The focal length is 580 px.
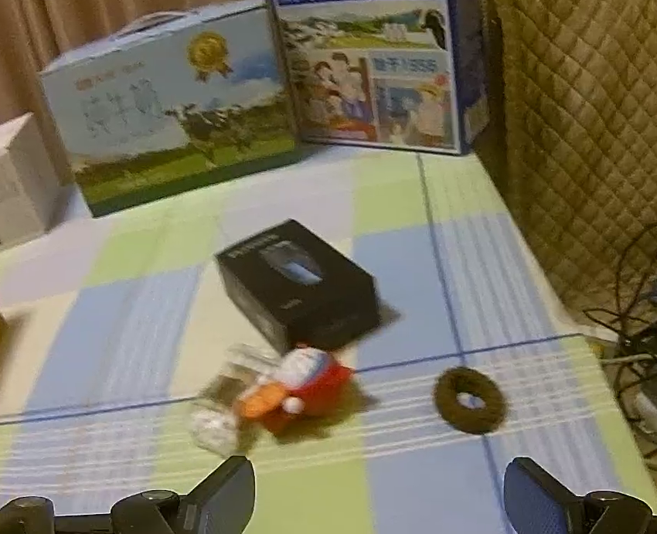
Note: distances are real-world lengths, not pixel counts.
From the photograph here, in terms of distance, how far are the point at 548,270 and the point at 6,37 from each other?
5.206 ft

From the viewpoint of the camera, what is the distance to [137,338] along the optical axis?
0.488 meters

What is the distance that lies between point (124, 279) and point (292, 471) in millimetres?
313

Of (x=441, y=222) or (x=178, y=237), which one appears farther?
(x=178, y=237)

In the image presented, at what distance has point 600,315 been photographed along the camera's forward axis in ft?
2.667

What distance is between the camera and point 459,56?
1.867ft

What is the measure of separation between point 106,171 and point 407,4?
15.59 inches

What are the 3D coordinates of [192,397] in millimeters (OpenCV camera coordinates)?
(-104, 96, 418)

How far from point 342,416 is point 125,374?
19.5 cm

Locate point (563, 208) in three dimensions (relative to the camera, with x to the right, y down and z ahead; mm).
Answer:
(325, -87, 756)

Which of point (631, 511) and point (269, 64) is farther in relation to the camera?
point (269, 64)

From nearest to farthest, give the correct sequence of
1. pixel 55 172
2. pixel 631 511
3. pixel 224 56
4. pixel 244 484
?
pixel 631 511 → pixel 244 484 → pixel 224 56 → pixel 55 172

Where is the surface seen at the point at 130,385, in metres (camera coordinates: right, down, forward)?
(-0.162, 0.092, 0.442)

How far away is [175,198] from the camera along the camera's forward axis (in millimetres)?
686

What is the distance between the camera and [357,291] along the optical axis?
0.415 meters

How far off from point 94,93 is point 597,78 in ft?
2.026

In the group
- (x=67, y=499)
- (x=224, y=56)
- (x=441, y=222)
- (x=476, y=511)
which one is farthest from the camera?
(x=224, y=56)

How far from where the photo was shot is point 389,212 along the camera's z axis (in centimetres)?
57.0

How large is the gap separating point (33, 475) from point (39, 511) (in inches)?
14.59

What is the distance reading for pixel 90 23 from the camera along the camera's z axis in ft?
4.673

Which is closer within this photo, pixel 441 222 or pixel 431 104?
pixel 441 222

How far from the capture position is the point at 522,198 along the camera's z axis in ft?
2.459

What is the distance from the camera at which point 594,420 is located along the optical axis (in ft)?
1.076
